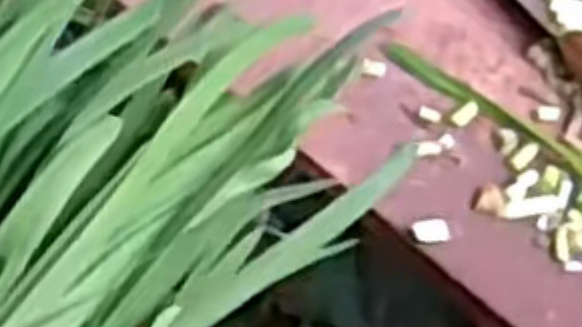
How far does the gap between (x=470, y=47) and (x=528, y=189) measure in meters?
0.090

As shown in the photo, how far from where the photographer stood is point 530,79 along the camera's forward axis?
0.592 meters

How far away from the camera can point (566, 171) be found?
1.810 ft

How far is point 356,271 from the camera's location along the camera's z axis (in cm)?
67.0

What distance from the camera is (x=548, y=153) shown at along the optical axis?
56.1 centimetres

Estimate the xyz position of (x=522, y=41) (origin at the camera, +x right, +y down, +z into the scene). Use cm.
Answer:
(10.4, -5.5, 60.7)

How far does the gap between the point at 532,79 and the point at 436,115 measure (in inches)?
1.98

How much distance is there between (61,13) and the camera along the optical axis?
0.349 meters

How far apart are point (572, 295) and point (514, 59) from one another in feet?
0.430

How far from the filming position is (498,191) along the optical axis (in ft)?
1.788

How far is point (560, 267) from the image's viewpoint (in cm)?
52.3

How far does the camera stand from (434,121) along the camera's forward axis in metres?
0.574

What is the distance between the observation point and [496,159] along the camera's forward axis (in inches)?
21.94

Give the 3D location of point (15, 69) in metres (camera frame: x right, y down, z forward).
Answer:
(-0.068, -0.024, 0.347)

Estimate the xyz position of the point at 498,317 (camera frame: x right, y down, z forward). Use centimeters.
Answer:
(7.9, 5.9, 51.3)

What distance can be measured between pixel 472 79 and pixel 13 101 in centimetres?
28.8
